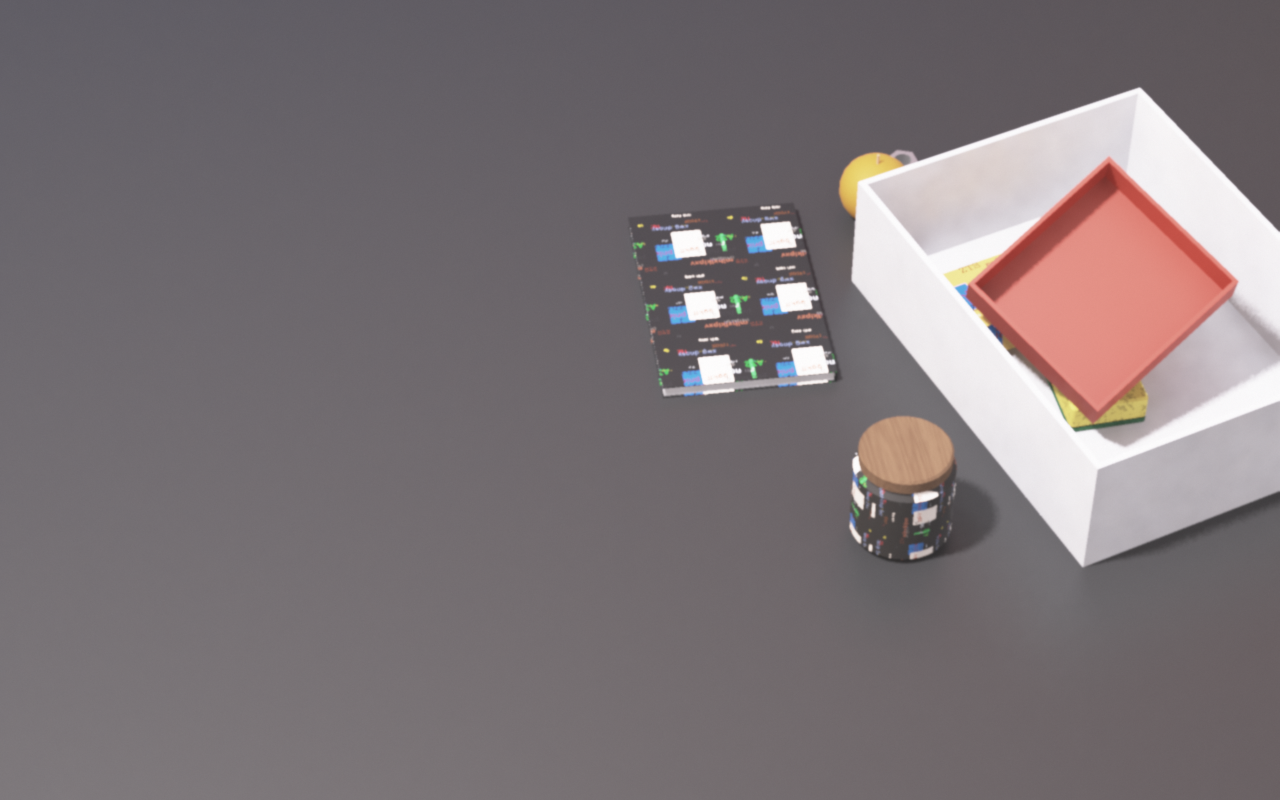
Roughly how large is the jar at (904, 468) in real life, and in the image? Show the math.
Physical size ≈ 12.0 cm
Edge pixels: (898, 558), (908, 417)
Size in the image = √((908 − 898)² + (558 − 417)²) = 141 px
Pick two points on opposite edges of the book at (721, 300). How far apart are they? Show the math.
Physical size ≈ 15.8 cm
Edge pixels: (645, 308), (816, 291)
Size in the image = √((816 − 645)² + (308 − 291)²) = 172 px
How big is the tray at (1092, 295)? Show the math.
Physical size ≈ 18.3 cm
Edge pixels: (1026, 357), (1175, 220)
Size in the image = √((1175 − 1026)² + (357 − 220)²) = 202 px
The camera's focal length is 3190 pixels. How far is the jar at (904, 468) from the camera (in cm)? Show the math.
Distance = focal length × physical size ÷ size in the image = 3190 × 12.0 ÷ 141 = 271.5 cm
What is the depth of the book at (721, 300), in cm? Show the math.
Distance = focal length × physical size ÷ size in the image = 3190 × 15.8 ÷ 172 = 293.0 cm
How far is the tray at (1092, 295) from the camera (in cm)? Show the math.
Distance = focal length × physical size ÷ size in the image = 3190 × 18.3 ÷ 202 = 289.0 cm
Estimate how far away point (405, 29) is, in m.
3.221
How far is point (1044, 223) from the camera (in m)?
2.811
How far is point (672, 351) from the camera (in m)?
2.871
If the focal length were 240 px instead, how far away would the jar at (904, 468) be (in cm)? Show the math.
Distance = focal length × physical size ÷ size in the image = 240 × 12.0 ÷ 141 = 20.4 cm
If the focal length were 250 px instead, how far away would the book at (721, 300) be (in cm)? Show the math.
Distance = focal length × physical size ÷ size in the image = 250 × 15.8 ÷ 172 = 23.0 cm
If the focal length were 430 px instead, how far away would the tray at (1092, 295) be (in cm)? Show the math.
Distance = focal length × physical size ÷ size in the image = 430 × 18.3 ÷ 202 = 39.0 cm
